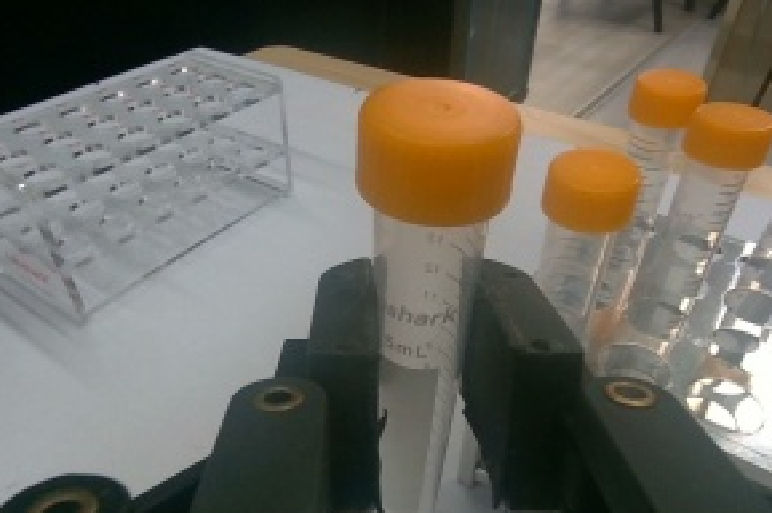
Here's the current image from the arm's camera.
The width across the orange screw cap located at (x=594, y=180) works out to 0.02m.
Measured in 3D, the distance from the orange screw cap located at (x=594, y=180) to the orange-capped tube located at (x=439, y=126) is 0.07m.
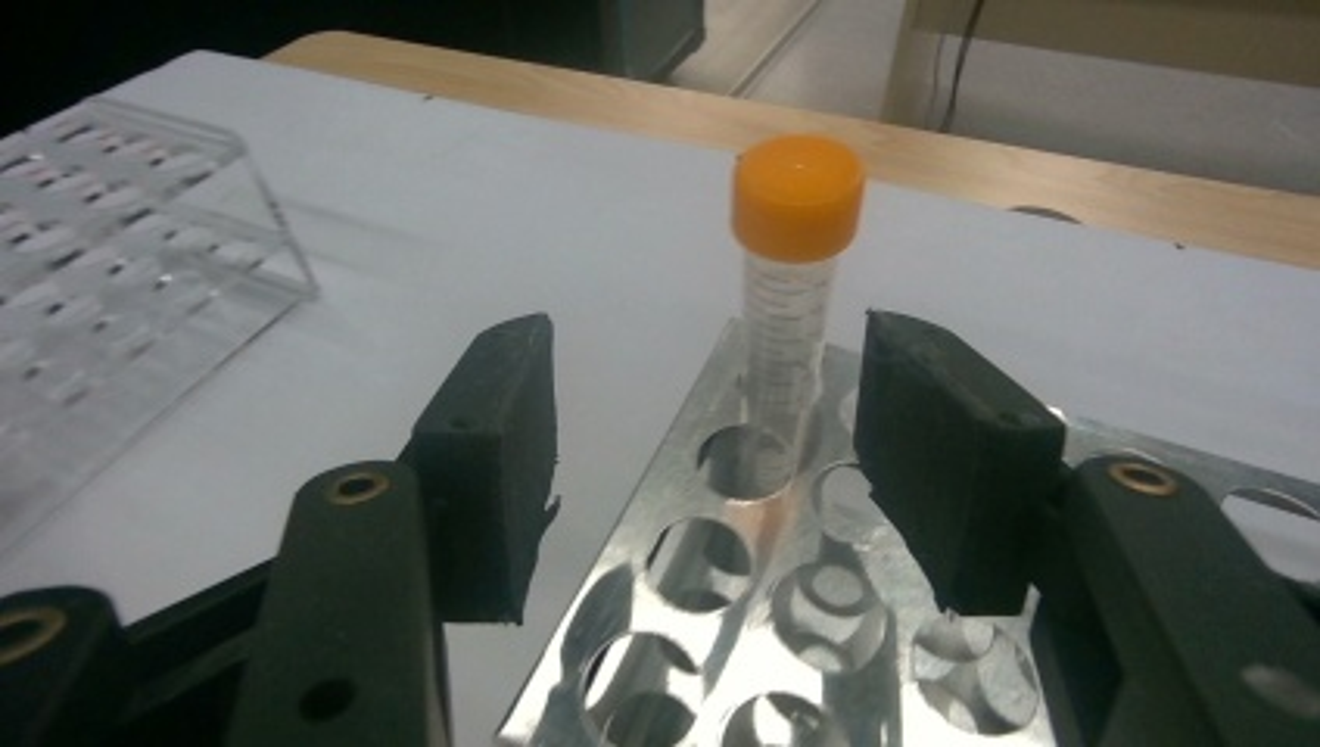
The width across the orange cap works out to 0.02m.
